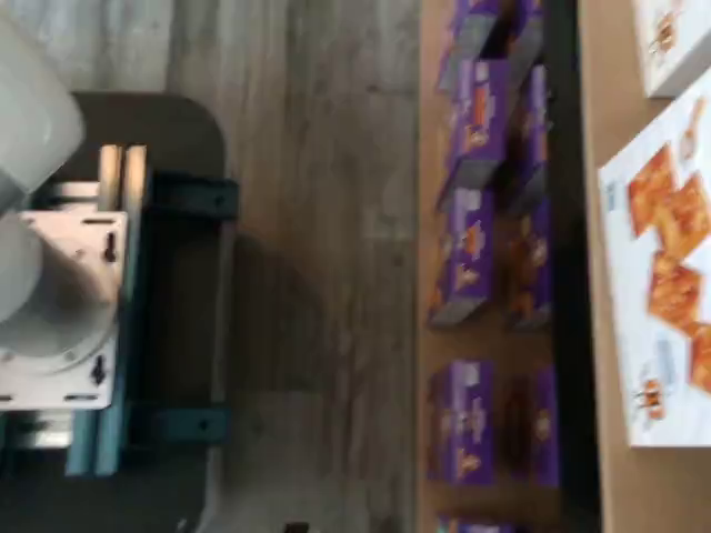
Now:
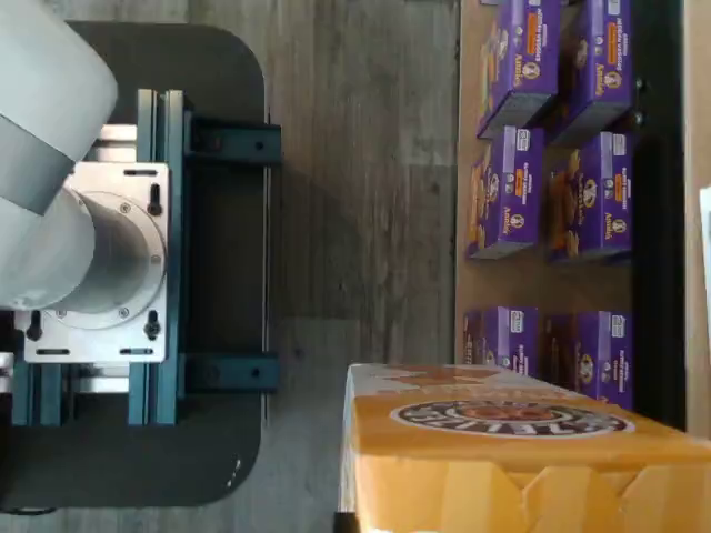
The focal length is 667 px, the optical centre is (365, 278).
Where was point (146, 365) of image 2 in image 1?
[89, 413]
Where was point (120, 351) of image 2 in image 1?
[64, 397]
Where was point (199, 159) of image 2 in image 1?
[158, 212]
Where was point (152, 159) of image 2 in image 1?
[112, 209]
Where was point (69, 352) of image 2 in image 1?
[12, 399]
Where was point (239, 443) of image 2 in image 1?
[185, 501]
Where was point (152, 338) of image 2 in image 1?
[97, 384]
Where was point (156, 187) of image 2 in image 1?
[112, 235]
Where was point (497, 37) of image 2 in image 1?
[449, 114]
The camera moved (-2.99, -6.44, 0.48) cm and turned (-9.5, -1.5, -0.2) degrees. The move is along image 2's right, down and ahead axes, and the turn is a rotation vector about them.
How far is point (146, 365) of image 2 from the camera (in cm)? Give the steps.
In image 1: (89, 413)
Lens distortion: small
Without the rotation = (89, 413) rotated by (9.5, 1.5, 0.2) degrees = (114, 299)
Disparity in y = 299 − 365 = -66 px
Pixels from centre = 299 − 278 = 21 px
Depth = (focal length × move down − pixels from centre × move ahead) ÷ disparity = (667 × (-6.44) − 21 × 0.48) ÷ (-66) = (-4295.48 − 10.08) ÷ (-66) = -4305.56 ÷ (-66) = 65.2 cm
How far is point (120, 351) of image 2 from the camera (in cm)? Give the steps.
In image 1: (64, 397)
Lens distortion: small
Without the rotation = (64, 397) rotated by (9.5, 1.5, 0.2) degrees = (89, 283)
Disparity in y = 283 − 351 = -68 px
Pixels from centre = 283 − 278 = 5 px
Depth = (focal length × move down − pixels from centre × move ahead) ÷ disparity = (667 × (-6.44) − 5 × 0.48) ÷ (-68) = (-4295.48 − 2.4) ÷ (-68) = -4297.88 ÷ (-68) = 63.2 cm
